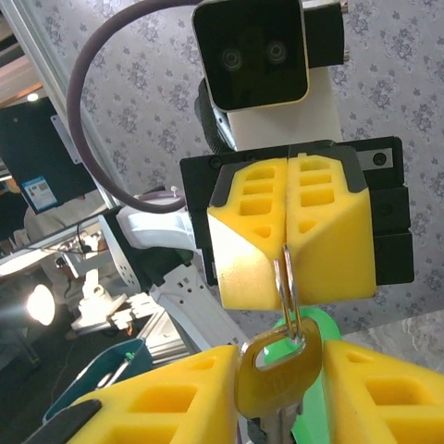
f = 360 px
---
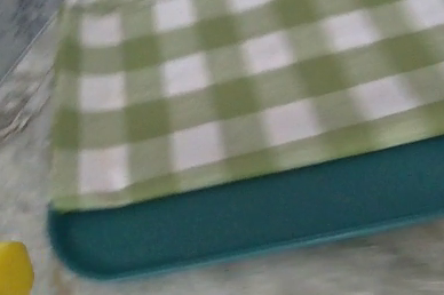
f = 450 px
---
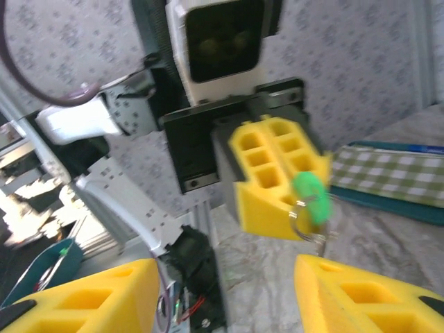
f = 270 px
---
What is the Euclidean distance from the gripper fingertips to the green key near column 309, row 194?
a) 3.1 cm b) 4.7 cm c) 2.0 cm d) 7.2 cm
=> b
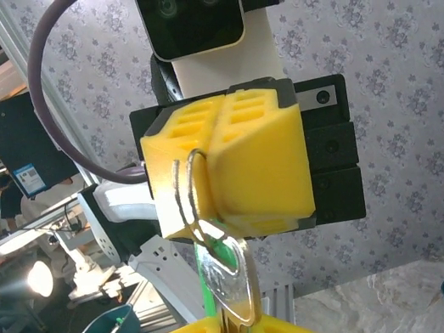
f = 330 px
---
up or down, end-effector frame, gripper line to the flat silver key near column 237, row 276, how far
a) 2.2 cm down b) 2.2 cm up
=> b
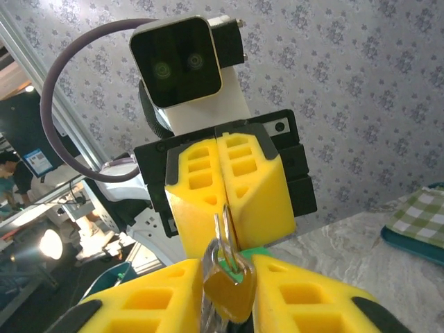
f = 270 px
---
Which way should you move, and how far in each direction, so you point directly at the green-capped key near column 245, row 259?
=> 0.6 cm to the right, 1.1 cm up.
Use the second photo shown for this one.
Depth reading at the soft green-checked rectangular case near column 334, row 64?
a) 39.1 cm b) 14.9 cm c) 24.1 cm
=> c
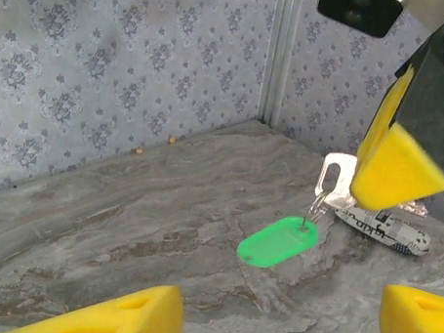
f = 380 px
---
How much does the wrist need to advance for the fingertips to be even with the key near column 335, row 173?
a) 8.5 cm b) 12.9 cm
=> a
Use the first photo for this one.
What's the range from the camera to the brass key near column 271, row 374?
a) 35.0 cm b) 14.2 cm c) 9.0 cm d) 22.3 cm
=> c
